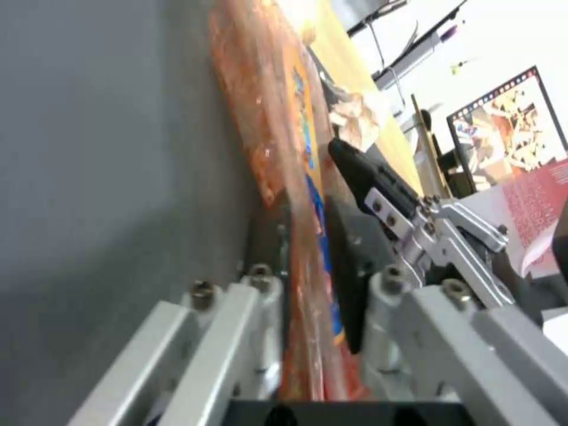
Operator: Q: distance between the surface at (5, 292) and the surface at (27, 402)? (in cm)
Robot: 2.3
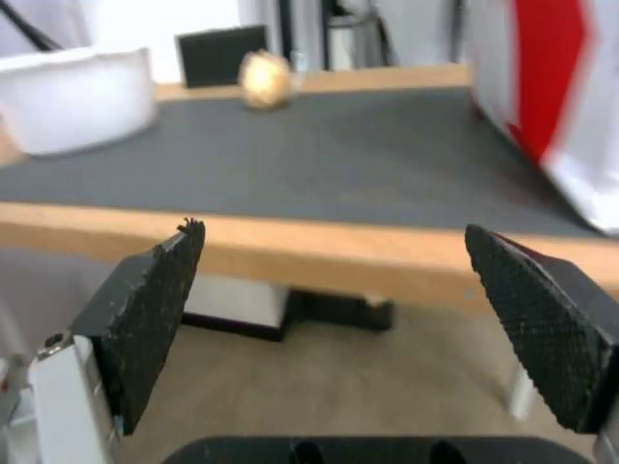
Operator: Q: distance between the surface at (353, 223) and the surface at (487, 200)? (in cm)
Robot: 11.1
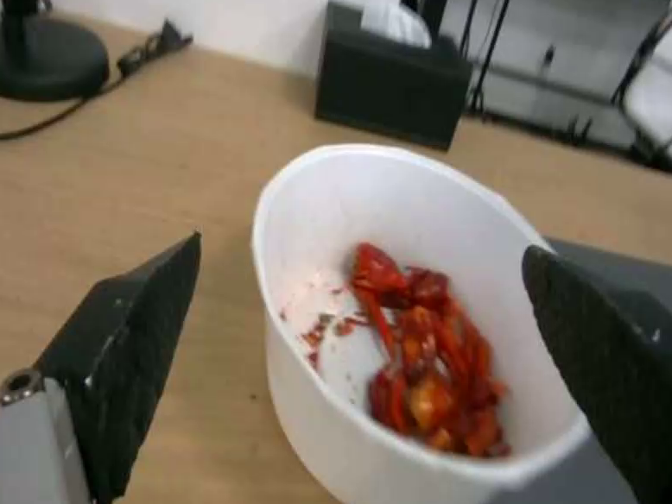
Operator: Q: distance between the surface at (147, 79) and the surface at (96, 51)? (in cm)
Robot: 6.3
